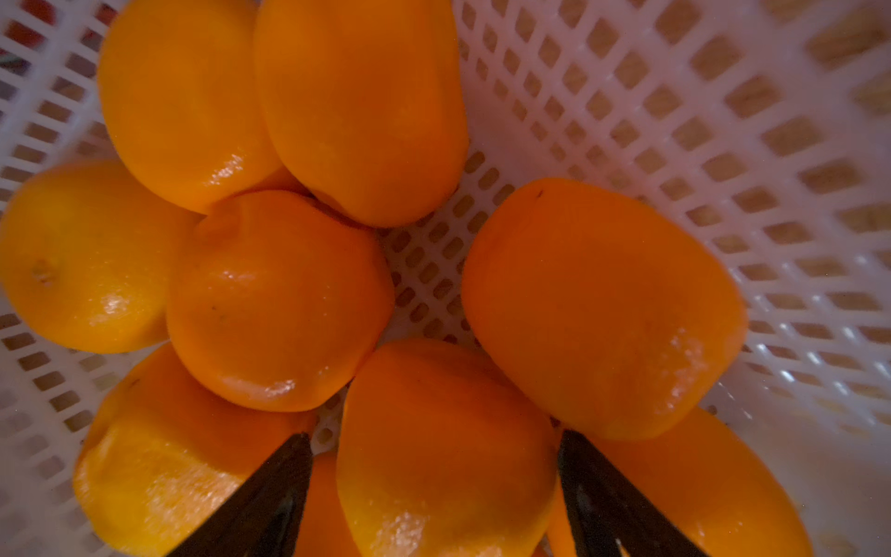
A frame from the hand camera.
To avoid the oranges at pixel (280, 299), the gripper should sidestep right.
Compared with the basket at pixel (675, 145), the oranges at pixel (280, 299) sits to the left in the photo.
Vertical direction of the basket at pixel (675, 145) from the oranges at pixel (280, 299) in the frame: up
